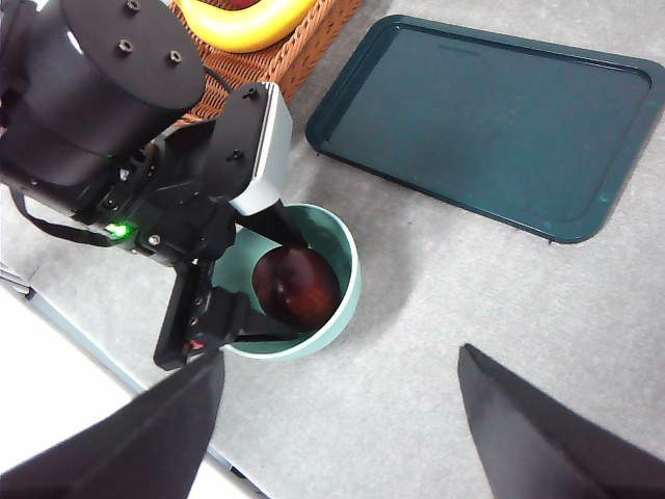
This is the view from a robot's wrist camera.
(1) Which is closer to the fingertips of the gripper in this image, the dark maroon plum or the dark teal tray seen at (x=498, y=125)?
Solution: the dark maroon plum
(2) in terms of distance from the camera, is the banana farther or closer than the dark maroon plum?
Solution: farther
(3) The dark teal tray seen at (x=498, y=125) is the destination. Which way should the wicker basket seen at (x=312, y=43) be pushed: left or right?
Solution: right
(4) So in this frame, is the banana off to the right or the left of the gripper?
Solution: left
(5) Please state whether the dark teal tray seen at (x=498, y=125) is down or up from the banana in the image frame.
Solution: down
